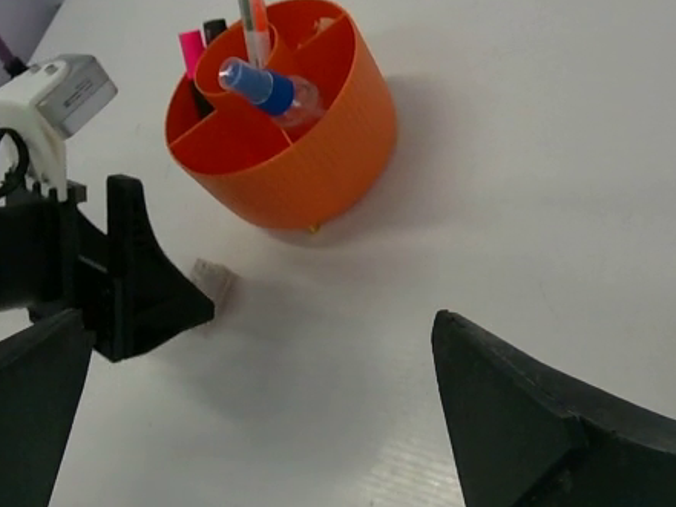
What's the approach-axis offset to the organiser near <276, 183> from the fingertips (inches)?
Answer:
7.4
